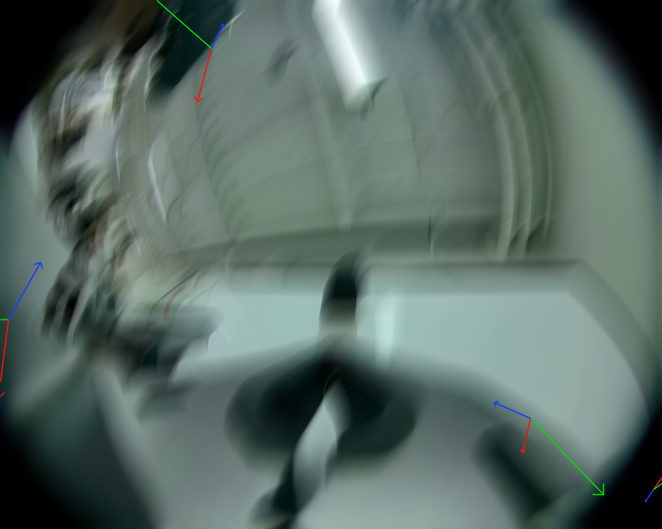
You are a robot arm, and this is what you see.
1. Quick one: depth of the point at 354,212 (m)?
1.20
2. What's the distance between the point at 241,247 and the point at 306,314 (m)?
1.98
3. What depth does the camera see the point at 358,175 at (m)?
1.23
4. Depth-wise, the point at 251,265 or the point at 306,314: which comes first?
point at 306,314
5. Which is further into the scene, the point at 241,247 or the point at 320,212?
point at 241,247
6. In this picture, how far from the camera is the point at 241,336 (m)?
0.24
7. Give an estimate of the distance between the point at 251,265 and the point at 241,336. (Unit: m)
1.67
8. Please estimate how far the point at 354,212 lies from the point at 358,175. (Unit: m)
0.36
